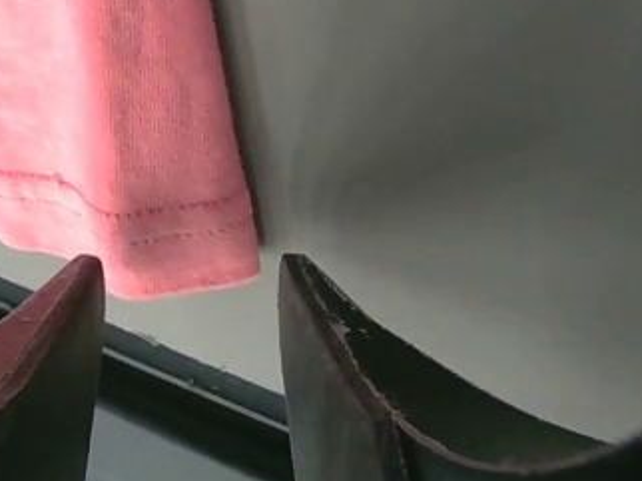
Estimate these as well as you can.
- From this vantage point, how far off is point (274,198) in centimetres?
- The depth is 15.8 centimetres.
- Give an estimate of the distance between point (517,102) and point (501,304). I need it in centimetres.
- About 4.3 centimetres, straight-line.
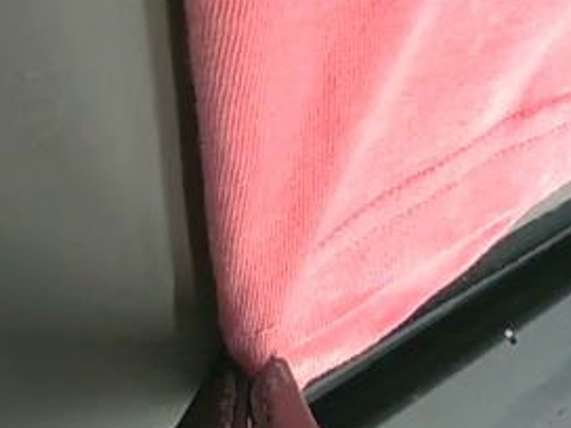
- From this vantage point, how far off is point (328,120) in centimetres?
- The depth is 12.7 centimetres.
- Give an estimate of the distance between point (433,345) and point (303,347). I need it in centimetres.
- About 8.2 centimetres, straight-line.
